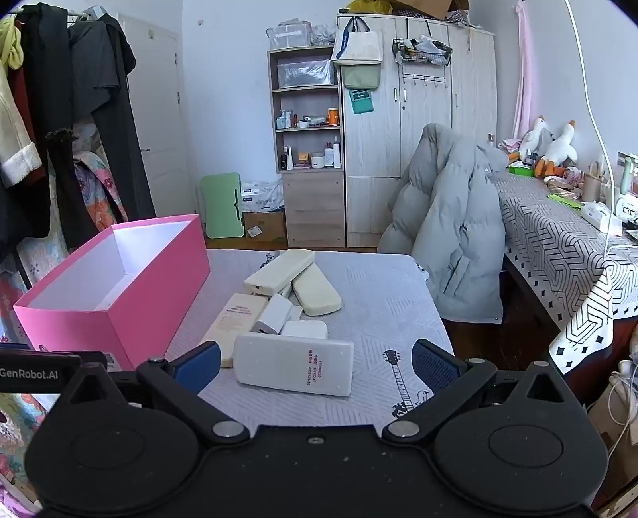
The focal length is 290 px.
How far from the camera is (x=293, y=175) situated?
2.078m

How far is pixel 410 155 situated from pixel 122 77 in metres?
1.805

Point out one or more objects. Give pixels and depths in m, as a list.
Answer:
- big white block (293, 369): 0.288 m

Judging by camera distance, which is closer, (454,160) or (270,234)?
(454,160)

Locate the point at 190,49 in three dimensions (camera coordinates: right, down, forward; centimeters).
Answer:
(-107.7, -195.3, 183.0)

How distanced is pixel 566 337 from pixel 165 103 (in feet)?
8.663

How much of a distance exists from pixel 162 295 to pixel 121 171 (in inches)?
37.73

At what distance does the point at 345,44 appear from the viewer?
57.41 inches

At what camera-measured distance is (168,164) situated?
2.005 m

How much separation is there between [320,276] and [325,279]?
0.011 meters

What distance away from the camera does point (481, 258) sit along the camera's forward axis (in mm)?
836

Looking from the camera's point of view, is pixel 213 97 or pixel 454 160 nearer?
pixel 454 160

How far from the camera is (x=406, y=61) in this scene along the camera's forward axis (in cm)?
149.2

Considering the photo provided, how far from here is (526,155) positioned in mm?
1262

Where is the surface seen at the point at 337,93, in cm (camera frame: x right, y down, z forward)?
(16.0, -134.9, 188.9)

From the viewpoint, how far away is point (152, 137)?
5.719 feet

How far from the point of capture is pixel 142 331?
29.5 cm

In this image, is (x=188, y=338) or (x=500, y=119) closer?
(x=188, y=338)
